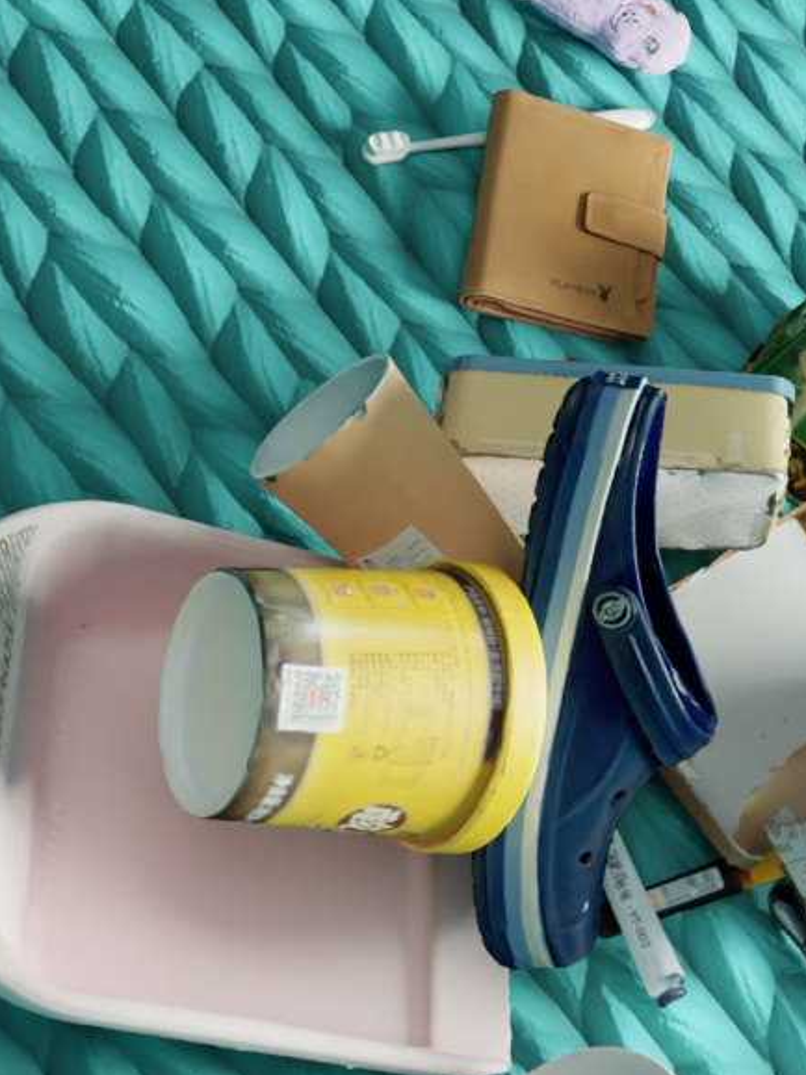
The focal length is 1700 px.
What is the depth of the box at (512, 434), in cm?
82.1
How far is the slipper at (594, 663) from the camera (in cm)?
72.4
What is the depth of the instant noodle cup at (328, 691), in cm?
66.3
